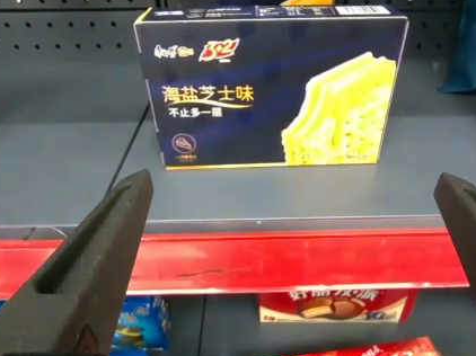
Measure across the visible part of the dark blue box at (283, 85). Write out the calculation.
True size ≈ 15.6 cm
Edges: (147, 89), (394, 82)
Size in the image = √((394 - 147)² + (89 - 82)²) = 247 px
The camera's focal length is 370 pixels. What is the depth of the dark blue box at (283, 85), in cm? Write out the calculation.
Depth = focal length · true size / size in the image = 370 · 15.6 / 247 = 23.4 cm
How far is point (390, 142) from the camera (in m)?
0.30
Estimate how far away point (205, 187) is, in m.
0.25
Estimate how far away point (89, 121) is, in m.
0.33
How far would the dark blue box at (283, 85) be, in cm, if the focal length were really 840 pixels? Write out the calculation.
Depth = focal length · true size / size in the image = 840 · 15.6 / 247 = 53.1 cm
